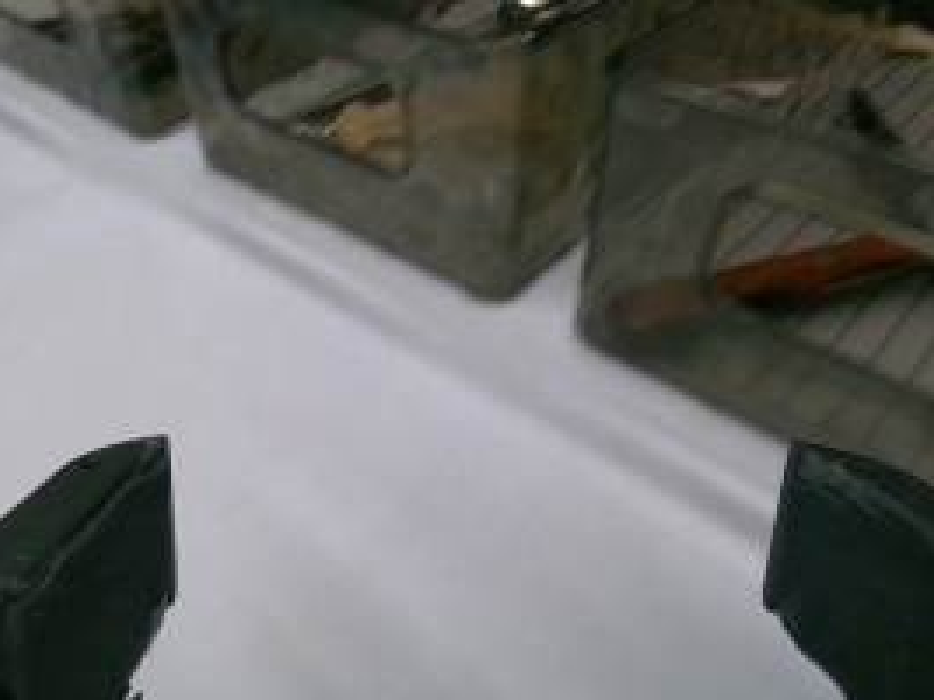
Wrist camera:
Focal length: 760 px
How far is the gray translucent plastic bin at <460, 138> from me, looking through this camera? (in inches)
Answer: 7.8 inches.
